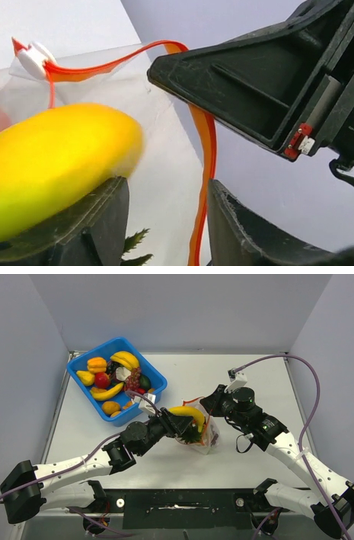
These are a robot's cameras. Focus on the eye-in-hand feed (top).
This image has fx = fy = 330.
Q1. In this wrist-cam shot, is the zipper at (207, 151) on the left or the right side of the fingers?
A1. It's right for the zipper at (207, 151).

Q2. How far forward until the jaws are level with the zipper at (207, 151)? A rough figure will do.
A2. 5 cm.

